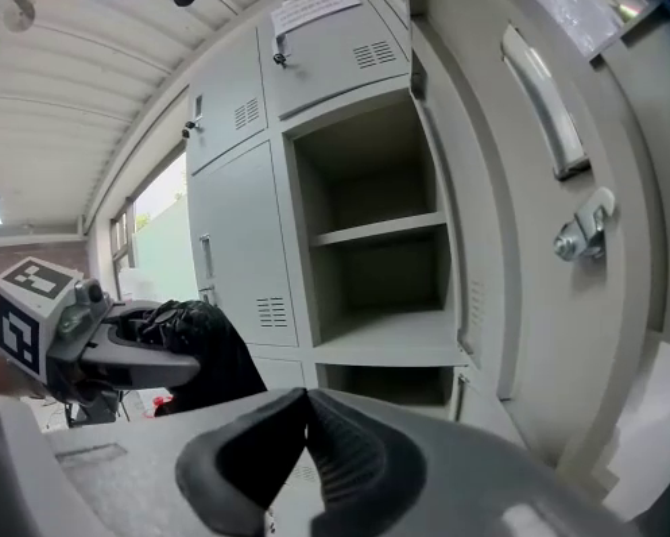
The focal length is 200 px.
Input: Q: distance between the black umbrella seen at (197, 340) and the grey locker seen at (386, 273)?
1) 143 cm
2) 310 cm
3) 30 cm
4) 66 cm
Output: 4) 66 cm
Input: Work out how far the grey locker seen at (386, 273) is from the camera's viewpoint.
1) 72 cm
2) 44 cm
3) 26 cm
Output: 1) 72 cm
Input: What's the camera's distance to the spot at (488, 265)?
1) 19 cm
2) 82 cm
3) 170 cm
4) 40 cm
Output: 1) 19 cm
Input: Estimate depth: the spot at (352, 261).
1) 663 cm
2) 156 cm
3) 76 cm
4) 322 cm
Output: 3) 76 cm
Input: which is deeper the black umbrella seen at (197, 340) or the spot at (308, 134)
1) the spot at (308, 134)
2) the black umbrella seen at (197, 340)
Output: 1) the spot at (308, 134)
